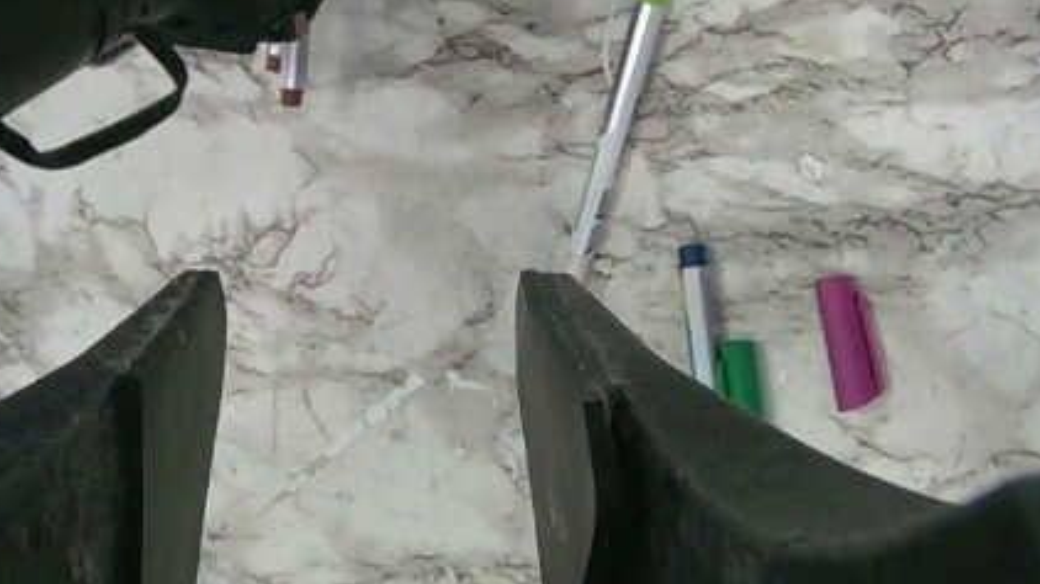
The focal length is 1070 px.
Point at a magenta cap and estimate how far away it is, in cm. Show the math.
Position in the image: (846, 311)
Edge pixels: (838, 277), (863, 405)
Size in the image = sqrt((863 - 838)^2 + (405 - 277)^2) = 130 px
Physical size ≈ 4.0 cm
Distance from the camera = focal length * physical size / size in the image = 1070 * 4.0 / 130 = 32.9 cm
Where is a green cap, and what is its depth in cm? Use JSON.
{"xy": [738, 368], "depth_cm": 35.2}
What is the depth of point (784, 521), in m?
0.064
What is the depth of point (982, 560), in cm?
3.7
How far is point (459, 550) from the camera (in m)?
0.420
